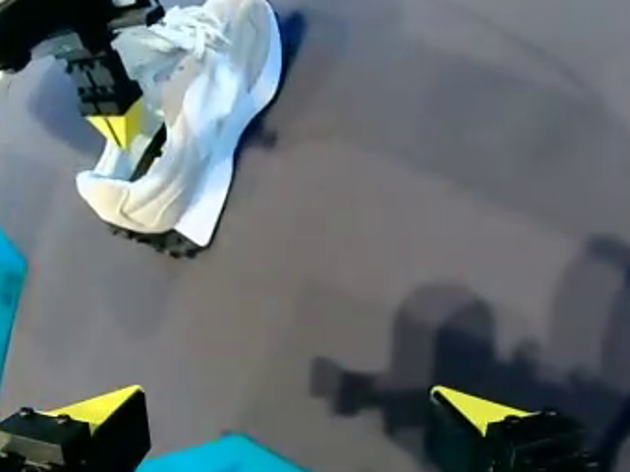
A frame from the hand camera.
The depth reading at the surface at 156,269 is 360 millimetres.
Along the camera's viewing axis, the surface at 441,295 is 264 millimetres out.
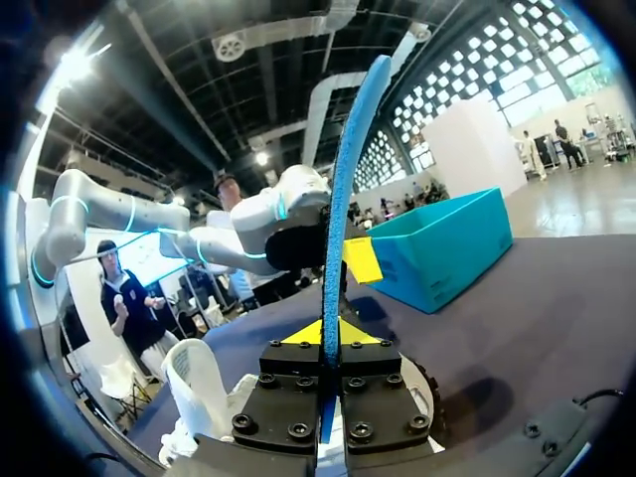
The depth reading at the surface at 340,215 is 80 millimetres.
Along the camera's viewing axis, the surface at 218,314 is 3442 millimetres out.
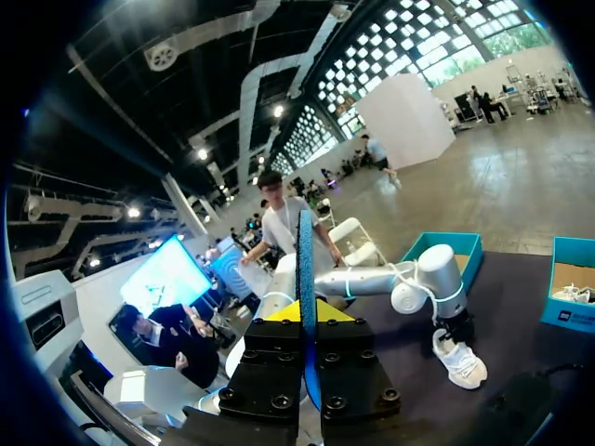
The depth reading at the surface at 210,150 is 6319 millimetres.
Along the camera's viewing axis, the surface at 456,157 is 3815 millimetres out.
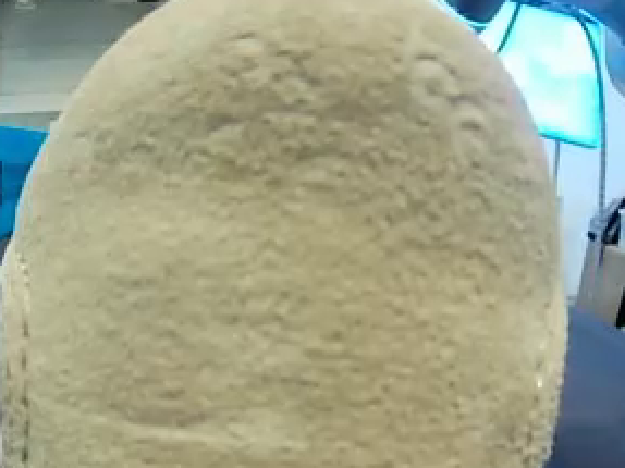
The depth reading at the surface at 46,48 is 5804 millimetres.
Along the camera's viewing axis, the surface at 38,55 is 5763 millimetres out.
